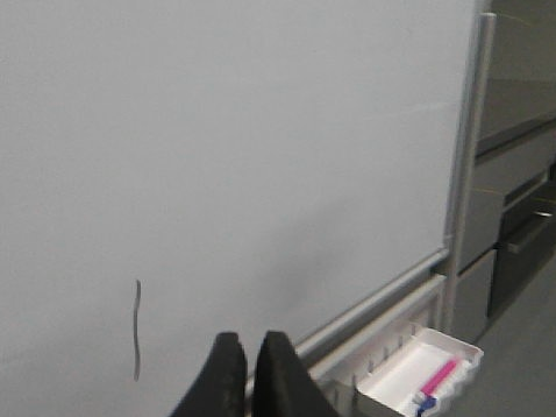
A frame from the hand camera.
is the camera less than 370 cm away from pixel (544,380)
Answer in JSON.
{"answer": true}
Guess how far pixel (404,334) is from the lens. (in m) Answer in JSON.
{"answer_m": 0.781}
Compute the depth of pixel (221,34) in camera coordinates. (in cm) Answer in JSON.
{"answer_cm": 38.5}
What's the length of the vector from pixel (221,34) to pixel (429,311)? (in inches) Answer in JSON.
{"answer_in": 22.8}
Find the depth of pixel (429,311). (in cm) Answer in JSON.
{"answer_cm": 83.4}
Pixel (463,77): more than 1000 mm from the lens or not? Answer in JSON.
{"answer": false}
